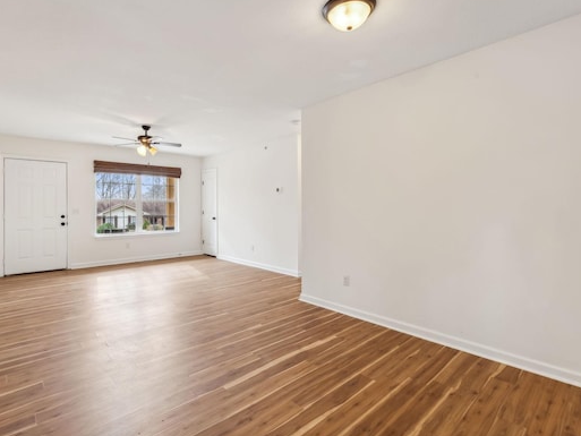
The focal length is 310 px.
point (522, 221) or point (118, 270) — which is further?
point (118, 270)

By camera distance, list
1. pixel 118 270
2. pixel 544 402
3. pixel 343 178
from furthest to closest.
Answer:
pixel 118 270 → pixel 343 178 → pixel 544 402

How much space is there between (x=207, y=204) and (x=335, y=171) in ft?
16.1

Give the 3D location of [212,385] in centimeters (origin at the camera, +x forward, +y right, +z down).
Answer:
(225, -57, 120)

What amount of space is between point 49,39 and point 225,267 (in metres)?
4.78

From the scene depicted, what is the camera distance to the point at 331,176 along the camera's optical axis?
390cm

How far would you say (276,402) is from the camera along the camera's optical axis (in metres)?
2.08

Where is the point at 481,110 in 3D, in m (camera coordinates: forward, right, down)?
(2.76, 1.61, -0.92)

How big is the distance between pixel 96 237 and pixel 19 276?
1447 mm

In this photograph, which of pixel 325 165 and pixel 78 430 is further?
pixel 325 165

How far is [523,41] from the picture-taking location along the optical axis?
2.55 m

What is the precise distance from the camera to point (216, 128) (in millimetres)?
5135

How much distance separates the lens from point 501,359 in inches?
107

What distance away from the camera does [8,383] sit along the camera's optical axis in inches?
86.2

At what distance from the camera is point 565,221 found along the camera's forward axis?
7.97 ft

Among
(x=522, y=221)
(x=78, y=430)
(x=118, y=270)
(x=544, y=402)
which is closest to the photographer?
(x=78, y=430)

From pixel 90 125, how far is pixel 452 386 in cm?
563

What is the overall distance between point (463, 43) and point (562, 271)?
6.29 feet

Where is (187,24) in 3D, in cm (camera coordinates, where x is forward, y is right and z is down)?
(220, -75, -140)

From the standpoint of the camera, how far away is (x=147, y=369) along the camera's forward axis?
2433 mm

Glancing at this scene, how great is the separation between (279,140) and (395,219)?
330 cm

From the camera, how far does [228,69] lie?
2.95 metres

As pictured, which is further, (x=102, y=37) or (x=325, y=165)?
(x=325, y=165)
